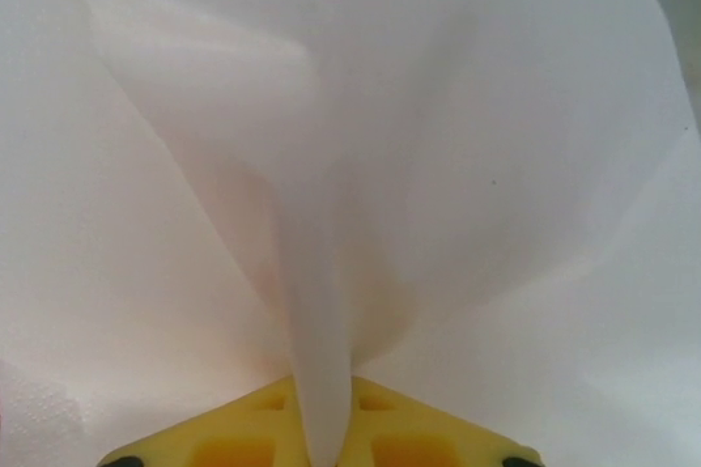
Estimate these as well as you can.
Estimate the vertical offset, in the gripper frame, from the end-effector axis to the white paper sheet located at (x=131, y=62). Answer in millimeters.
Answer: up 41 millimeters
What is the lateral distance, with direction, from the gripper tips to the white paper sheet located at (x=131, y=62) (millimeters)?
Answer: left 65 millimeters
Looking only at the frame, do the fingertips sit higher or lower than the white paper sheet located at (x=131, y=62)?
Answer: lower
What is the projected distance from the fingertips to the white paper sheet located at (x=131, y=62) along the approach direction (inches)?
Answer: 4.4 inches
